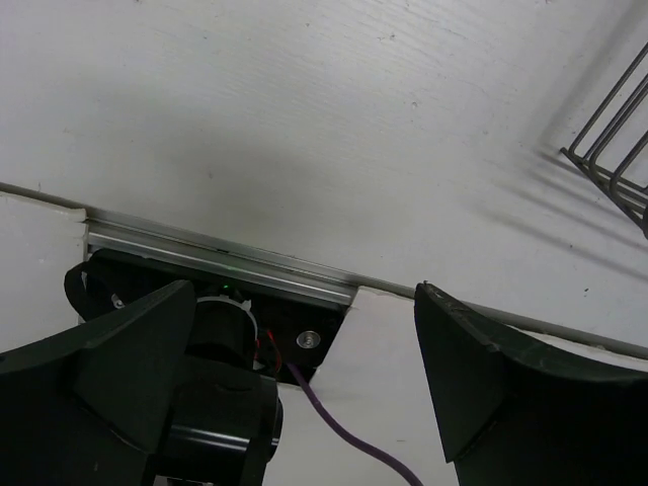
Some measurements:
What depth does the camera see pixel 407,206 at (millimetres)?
Depth: 289 mm.
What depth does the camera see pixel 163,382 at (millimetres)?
Depth: 122 mm.
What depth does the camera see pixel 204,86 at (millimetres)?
Depth: 238 mm.
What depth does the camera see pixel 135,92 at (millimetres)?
Depth: 237 mm.
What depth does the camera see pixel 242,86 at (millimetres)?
Depth: 239 mm.
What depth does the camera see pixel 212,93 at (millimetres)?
Depth: 240 mm.
